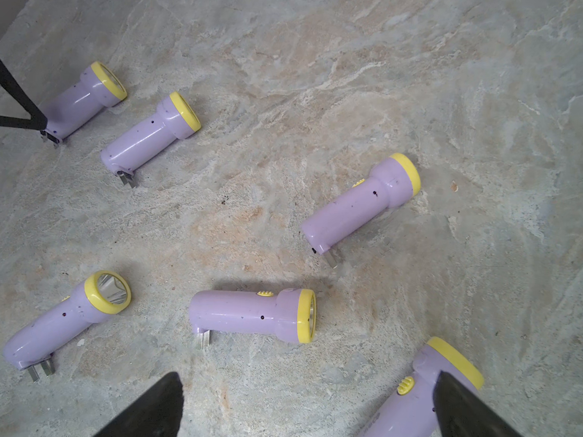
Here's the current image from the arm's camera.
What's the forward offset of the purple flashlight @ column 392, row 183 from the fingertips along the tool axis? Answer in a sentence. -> The approach depth from the fingertips to the purple flashlight @ column 392, row 183 is about 0.180 metres.
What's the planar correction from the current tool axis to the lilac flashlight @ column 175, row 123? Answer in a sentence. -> The alignment correction needed for the lilac flashlight @ column 175, row 123 in the end effector's frame is 0.162 metres left and 0.065 metres up.
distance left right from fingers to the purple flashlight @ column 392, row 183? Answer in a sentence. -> Lining my fingers up with the purple flashlight @ column 392, row 183 takes a sideways move of 0.083 metres right.
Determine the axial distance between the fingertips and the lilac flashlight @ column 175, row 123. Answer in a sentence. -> The approach depth from the fingertips to the lilac flashlight @ column 175, row 123 is about 0.276 metres.
